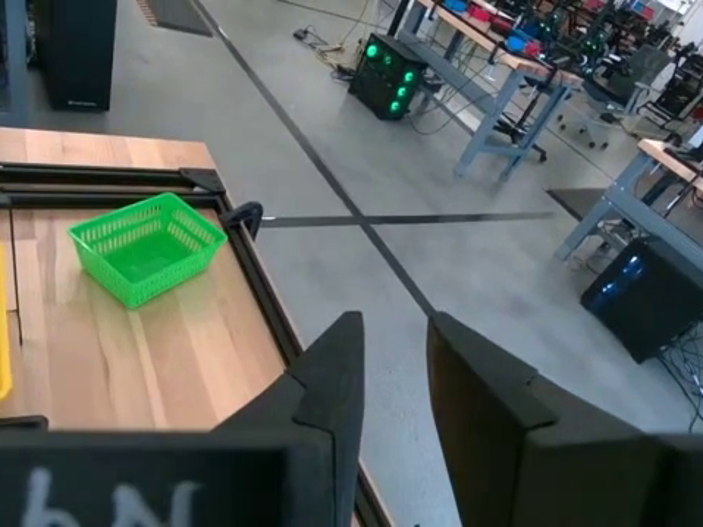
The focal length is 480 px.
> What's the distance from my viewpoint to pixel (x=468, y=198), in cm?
299.6
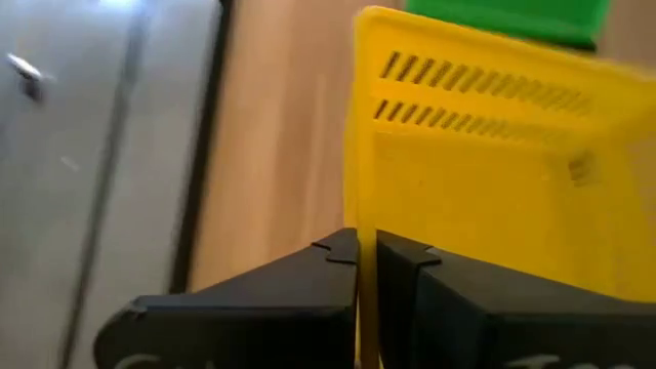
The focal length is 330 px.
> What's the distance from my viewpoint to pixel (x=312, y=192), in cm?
40.2
